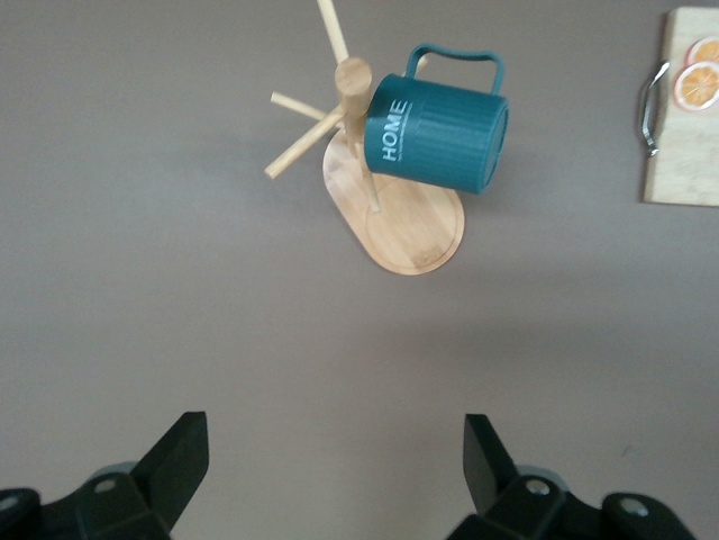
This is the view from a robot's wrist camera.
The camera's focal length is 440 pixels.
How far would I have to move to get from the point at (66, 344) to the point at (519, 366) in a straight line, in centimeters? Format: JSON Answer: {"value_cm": 63.1}
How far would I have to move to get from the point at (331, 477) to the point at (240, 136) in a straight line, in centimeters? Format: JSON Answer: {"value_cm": 49.0}
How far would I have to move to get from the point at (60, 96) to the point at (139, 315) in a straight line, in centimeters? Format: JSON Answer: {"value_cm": 30.3}
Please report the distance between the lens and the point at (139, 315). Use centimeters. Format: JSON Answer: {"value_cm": 59.6}
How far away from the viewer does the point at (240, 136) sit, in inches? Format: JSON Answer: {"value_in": 22.4}
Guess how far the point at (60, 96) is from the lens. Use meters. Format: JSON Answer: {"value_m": 0.562}
